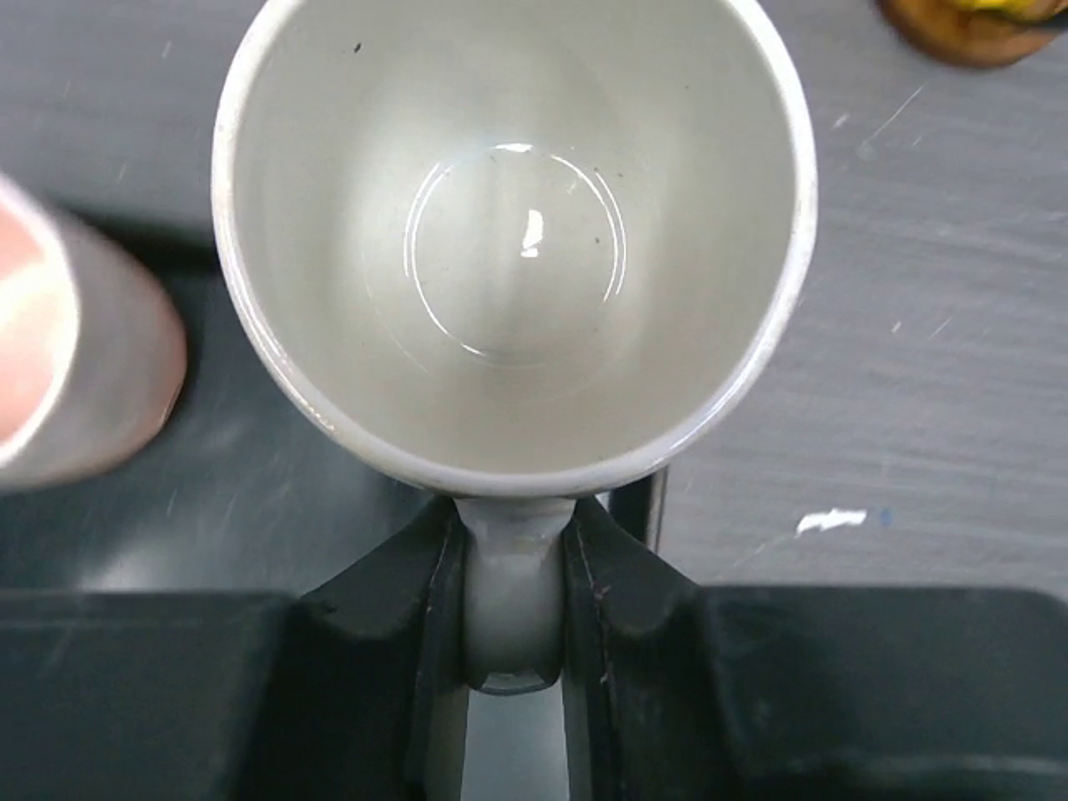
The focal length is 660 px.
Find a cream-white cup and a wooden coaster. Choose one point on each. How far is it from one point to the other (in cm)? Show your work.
Cream-white cup: pixel (518, 224), depth ~ 14.2 cm
Wooden coaster: pixel (952, 34), depth ~ 28.9 cm
Difference across the image ~ 23.0 cm
Depth difference = 28.9 - 14.2 = 14.7 cm
Straight-line distance = sqrt(difference across the image**2 + depth difference**2) = sqrt(23.0**2 + 14.7**2) = 27.3 cm
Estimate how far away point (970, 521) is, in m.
0.294
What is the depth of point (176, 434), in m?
0.251
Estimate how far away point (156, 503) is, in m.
0.249
